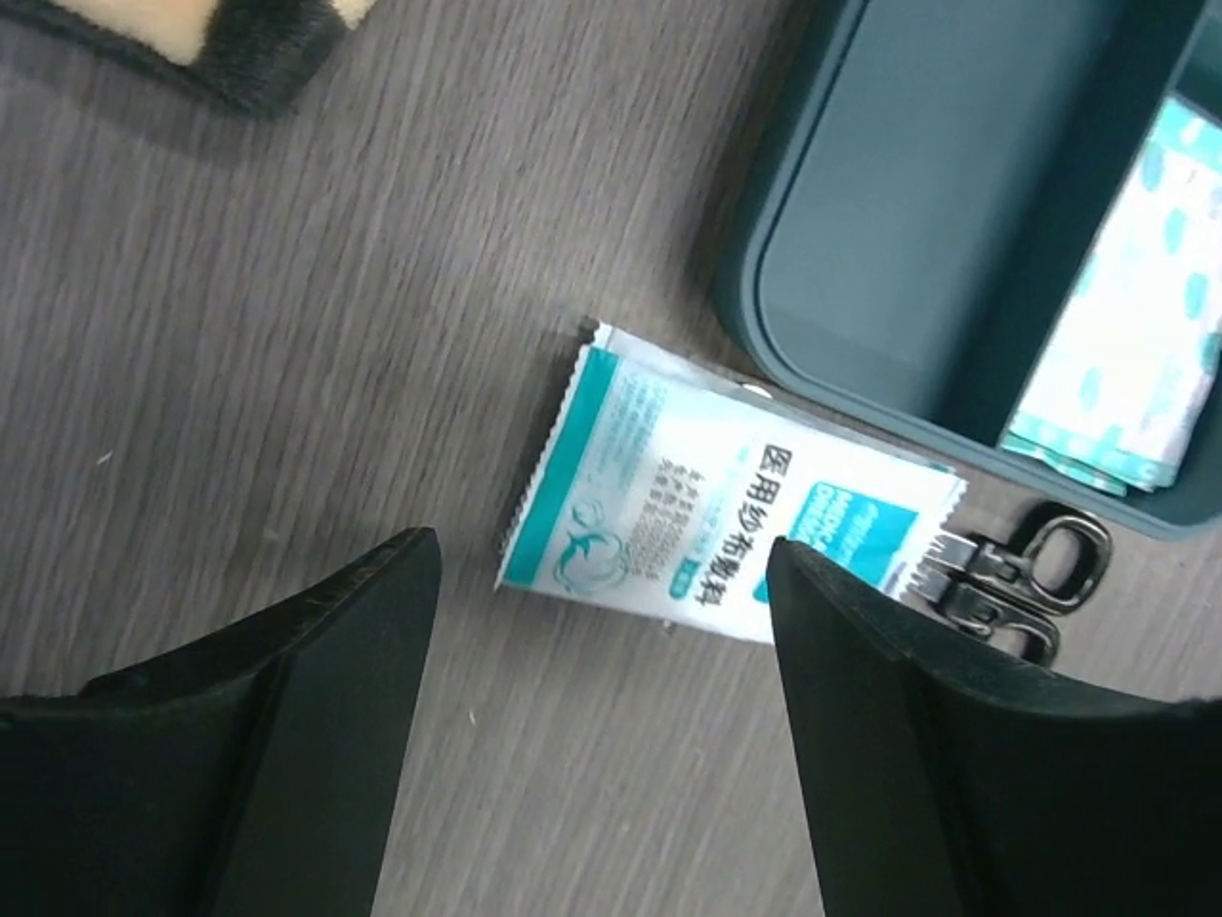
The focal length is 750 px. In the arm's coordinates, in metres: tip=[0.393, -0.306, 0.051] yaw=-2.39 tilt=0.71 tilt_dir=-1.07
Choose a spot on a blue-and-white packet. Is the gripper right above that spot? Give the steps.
Blue-and-white packet: pixel (673, 472)
Where the gripper would land: (579, 516)
Offset right in the image ≈ 0.020 m
Offset up in the image ≈ 0.010 m
Image right, in the arm's axes = (cos(yaw), sin(yaw)) = (cos(-2.39), sin(-2.39)) = (-0.731, -0.683)
Image up, in the arm's axes = (-sin(yaw), cos(yaw)) = (0.683, -0.731)
Move = offset right × image right + offset up × image up = 0.020 × (-0.731, -0.683) + 0.010 × (0.683, -0.731) = (-0.008, -0.021) m
Goal = tip + move = (0.393, -0.306) + (-0.008, -0.021) = (0.385, -0.327) m
Distance to move = √((-0.008)² + (-0.021)²) = 0.022 m
Lined up (within 0.02 m)? 0.022 ≥ 0.02, so no
